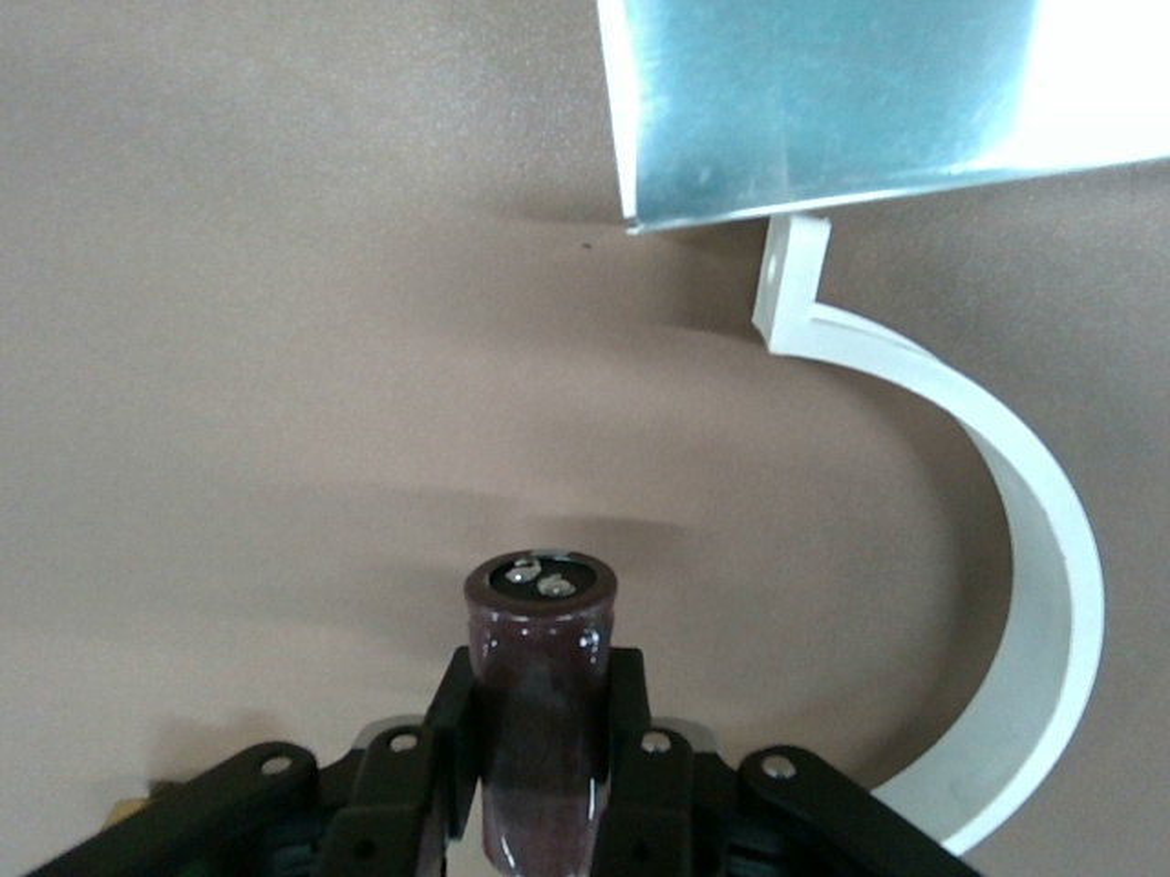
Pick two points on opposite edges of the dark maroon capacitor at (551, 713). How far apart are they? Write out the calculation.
Physical span ≈ 2.4 cm
Edges: (481, 713), (604, 713)
Apparent span = 604 − 481 = 123 px
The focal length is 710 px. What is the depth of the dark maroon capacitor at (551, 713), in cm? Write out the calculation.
Depth = focal length × physical span ÷ apparent span = 710 × 2.4 ÷ 123 = 13.9 cm
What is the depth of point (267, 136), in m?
0.15
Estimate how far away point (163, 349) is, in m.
0.17
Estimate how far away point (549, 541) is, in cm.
18.2
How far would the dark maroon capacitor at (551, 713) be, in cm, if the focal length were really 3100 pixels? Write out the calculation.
Depth = focal length × physical span ÷ apparent span = 3100 × 2.4 ÷ 123 = 60.5 cm
